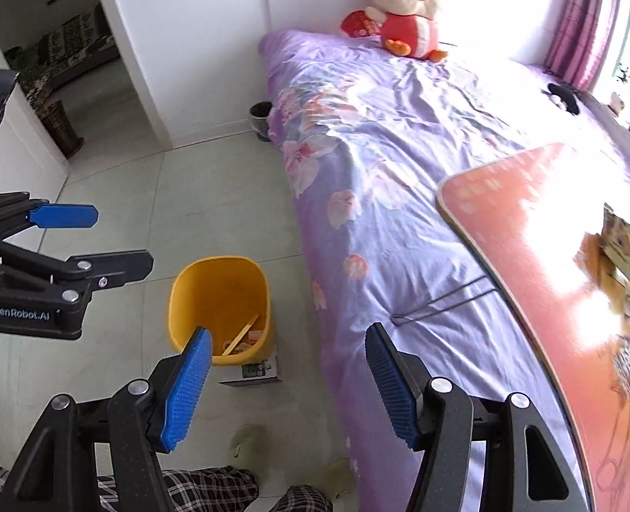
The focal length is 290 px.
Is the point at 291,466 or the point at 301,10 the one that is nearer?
the point at 291,466

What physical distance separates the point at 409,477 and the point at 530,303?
0.290 meters

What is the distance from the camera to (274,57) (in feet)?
2.747

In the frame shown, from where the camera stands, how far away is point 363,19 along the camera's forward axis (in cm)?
93.1

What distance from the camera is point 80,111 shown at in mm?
1806

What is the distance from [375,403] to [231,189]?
1051 mm

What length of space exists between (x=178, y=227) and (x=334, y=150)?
787mm

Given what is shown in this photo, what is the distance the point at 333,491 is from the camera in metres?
0.587

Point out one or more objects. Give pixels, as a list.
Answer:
- pink low table [541, 248]
- plush bird [405, 18]

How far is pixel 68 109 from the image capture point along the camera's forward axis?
1912 mm

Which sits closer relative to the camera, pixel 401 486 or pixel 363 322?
pixel 401 486

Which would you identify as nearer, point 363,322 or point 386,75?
point 363,322

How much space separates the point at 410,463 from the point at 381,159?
543 mm

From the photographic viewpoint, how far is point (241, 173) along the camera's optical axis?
4.030 feet

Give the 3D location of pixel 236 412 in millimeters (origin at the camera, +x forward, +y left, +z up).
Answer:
(746, 226, -466)

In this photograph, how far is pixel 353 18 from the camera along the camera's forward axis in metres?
0.919

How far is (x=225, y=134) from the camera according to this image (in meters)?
1.368

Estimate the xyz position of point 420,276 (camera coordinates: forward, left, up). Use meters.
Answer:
(0.444, -0.171, -0.033)
